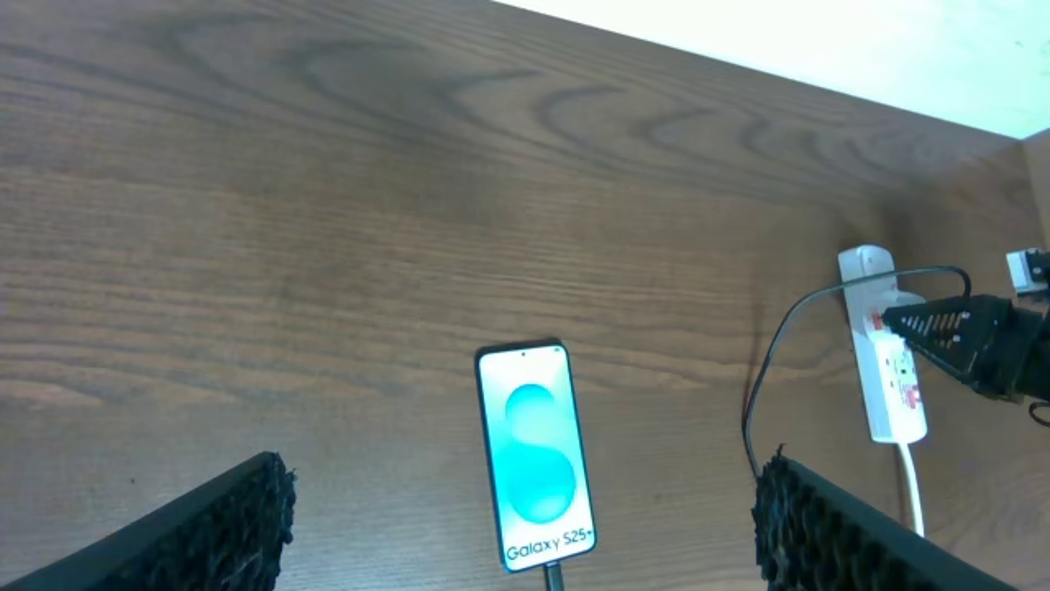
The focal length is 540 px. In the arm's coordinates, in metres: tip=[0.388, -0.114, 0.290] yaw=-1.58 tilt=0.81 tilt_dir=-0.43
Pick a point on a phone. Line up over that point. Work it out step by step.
Phone: at (530, 419)
Where the gripper would land: (351, 452)
Error right in the image ≈ 0.127 m
Error up in the image ≈ 0.025 m
Image right, in the arm's axes = (cos(yaw), sin(yaw)) = (cos(-1.58), sin(-1.58)) = (-0.009, -1.000)
Image up, in the arm's axes = (-sin(yaw), cos(yaw)) = (1.000, -0.009)
Move = error right · image right + error up · image up = 0.127 · (-0.009, -1.000) + 0.025 · (1.000, -0.009) = (0.024, -0.127) m
Goal = tip + move = (0.388, -0.114) + (0.024, -0.127) = (0.412, -0.241) m
Distance to move = √(0.024² + (-0.127)²) = 0.129 m
Lined up already (within 0.02 m)? 0.129 ≥ 0.02, so no
